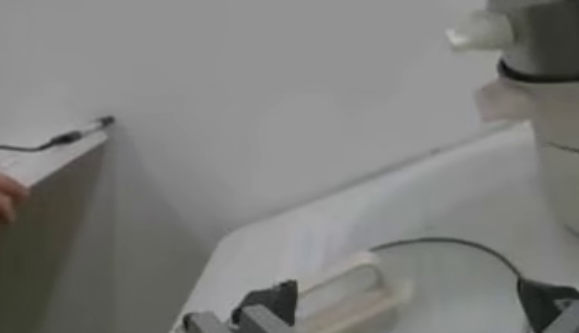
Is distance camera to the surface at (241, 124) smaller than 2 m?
Yes
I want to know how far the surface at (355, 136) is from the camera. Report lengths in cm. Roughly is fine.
Somewhere near 78 cm.
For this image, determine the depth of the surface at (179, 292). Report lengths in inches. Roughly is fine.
Looks like 36 in.
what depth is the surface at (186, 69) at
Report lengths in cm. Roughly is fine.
Close to 79 cm.
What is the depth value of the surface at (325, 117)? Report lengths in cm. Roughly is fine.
About 78 cm.
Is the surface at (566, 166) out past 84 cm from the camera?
No
